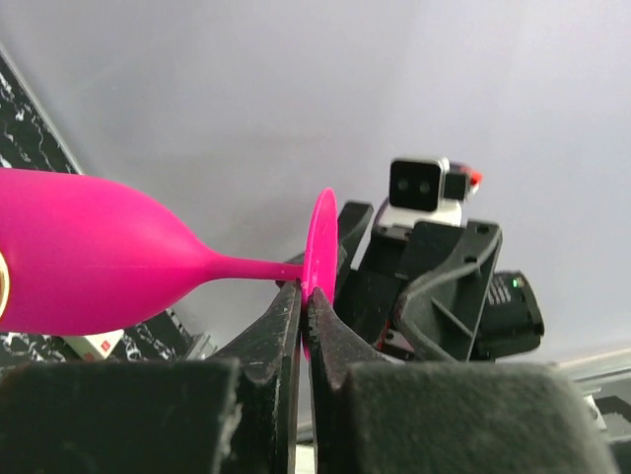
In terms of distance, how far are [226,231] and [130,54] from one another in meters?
0.32

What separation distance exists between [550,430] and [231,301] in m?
0.75

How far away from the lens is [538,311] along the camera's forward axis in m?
0.30

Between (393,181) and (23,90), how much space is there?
616 mm

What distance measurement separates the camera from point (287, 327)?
0.10 metres

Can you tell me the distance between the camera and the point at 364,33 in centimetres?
52.2

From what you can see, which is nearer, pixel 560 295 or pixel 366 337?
pixel 366 337

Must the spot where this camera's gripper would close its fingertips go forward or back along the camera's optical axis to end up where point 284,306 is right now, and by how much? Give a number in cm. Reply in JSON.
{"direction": "back", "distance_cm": 3.8}

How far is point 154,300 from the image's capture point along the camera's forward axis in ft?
0.54

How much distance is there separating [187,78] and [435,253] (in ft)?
1.64

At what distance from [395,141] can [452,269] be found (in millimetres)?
387

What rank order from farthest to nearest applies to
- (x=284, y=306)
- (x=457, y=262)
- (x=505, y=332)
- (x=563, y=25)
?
(x=563, y=25) > (x=505, y=332) > (x=457, y=262) > (x=284, y=306)

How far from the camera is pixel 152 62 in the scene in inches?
23.39

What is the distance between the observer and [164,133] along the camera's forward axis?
0.63 m

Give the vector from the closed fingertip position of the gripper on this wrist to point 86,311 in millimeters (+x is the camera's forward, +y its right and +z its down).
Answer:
(5, -88, 10)

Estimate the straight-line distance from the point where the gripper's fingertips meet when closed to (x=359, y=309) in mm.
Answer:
127

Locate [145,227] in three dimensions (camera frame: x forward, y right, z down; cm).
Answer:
(16.6, -7.0, -0.5)

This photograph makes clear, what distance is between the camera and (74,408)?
0.100ft

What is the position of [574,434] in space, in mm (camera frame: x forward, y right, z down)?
(29, 21, 15)

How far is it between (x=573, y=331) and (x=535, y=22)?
1.623ft

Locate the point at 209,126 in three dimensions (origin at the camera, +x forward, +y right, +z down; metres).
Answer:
(0.616, -0.158, -0.180)

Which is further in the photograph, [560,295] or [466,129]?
[560,295]

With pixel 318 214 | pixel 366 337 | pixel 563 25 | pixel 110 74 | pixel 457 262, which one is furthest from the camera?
pixel 110 74

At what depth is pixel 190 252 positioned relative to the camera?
0.17m

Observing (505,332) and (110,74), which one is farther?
(110,74)

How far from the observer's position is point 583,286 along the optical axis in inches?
24.24

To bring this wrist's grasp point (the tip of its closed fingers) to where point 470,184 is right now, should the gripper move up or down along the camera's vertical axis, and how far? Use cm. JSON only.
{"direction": "up", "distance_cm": 6.2}
